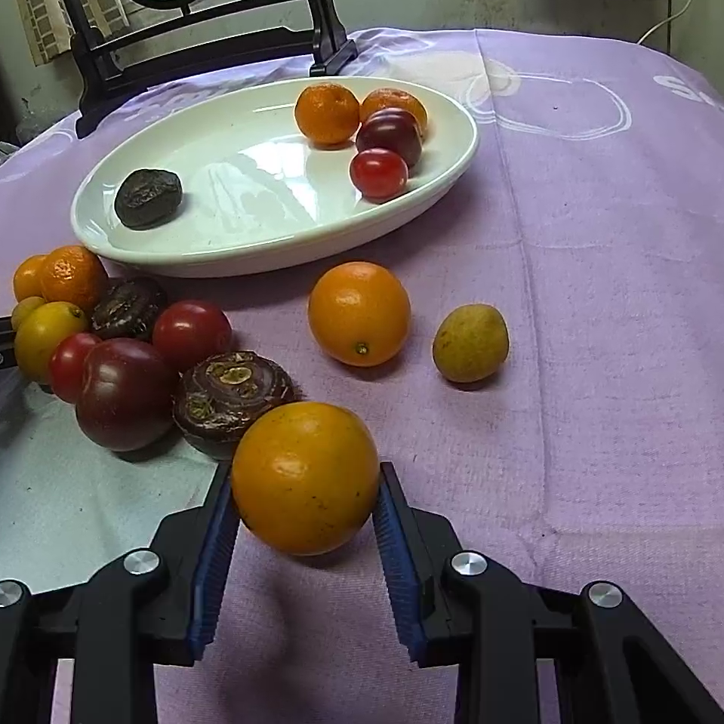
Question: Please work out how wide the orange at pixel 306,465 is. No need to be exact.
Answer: 0.03m

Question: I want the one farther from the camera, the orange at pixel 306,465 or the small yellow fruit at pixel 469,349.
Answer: the small yellow fruit

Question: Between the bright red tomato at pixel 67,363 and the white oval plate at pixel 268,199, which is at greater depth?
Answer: the white oval plate

